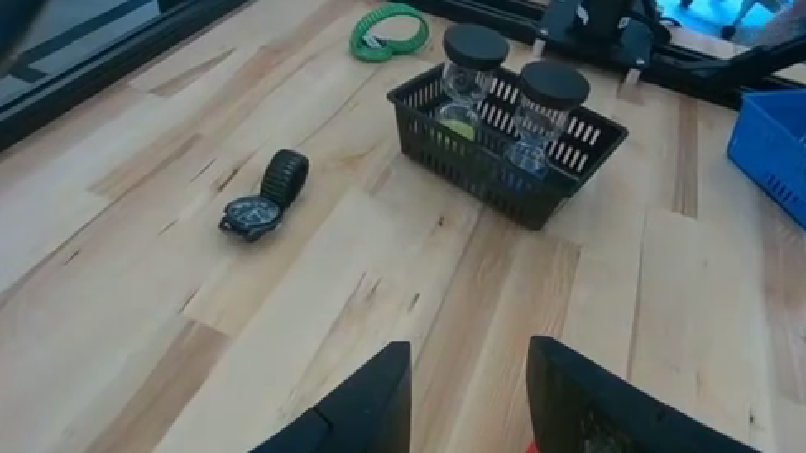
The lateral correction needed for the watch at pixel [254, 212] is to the left.
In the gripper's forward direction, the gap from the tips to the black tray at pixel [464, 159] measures 11.8 inches.
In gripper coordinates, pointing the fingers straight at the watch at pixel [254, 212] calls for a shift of 4.8 inches left and 1.2 inches down.
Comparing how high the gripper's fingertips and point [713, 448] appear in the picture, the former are higher.
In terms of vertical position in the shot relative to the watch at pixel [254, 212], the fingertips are further down.
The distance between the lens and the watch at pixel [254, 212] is 13.8 inches.
